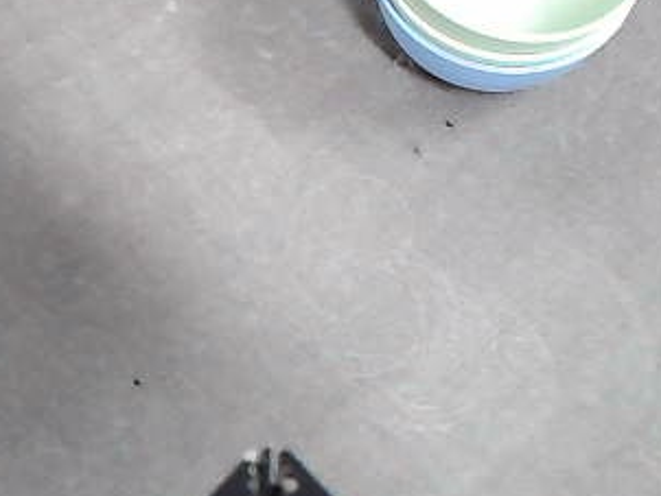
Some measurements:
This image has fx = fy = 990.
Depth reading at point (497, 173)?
53.8 cm
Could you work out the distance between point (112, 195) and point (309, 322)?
12.4 cm
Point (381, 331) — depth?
50.0 cm
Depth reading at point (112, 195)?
51.8 cm
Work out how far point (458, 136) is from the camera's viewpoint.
54.5 cm
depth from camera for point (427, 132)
54.4 cm
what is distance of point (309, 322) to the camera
49.9 cm
